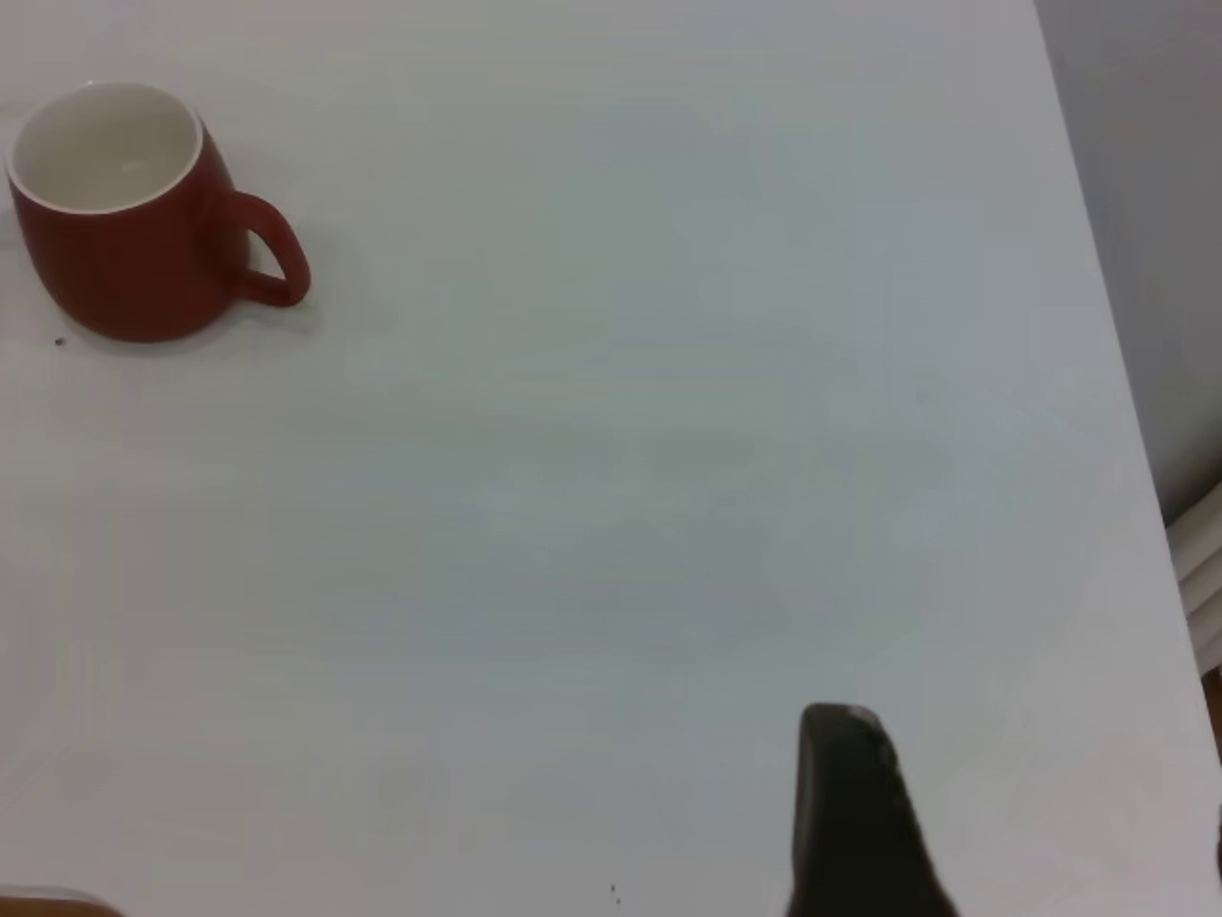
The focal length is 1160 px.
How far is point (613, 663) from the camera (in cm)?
48.4
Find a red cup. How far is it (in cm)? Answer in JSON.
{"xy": [126, 230], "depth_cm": 47.9}
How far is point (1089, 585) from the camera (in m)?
0.517
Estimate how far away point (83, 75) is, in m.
0.629
